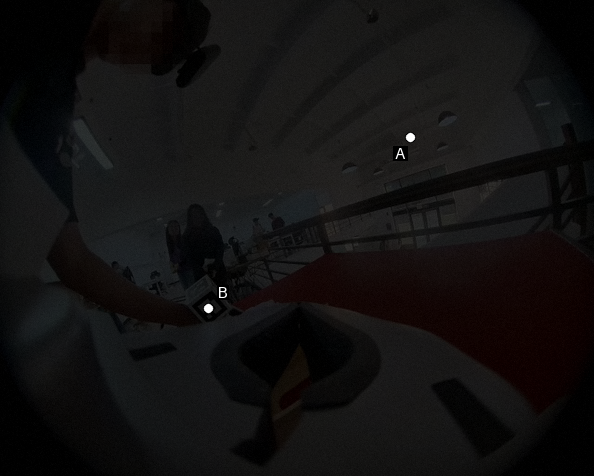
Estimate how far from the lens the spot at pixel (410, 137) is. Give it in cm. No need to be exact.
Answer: 423
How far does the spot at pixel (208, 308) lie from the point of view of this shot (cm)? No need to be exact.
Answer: 23
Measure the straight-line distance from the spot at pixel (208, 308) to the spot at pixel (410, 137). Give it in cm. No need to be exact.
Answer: 757
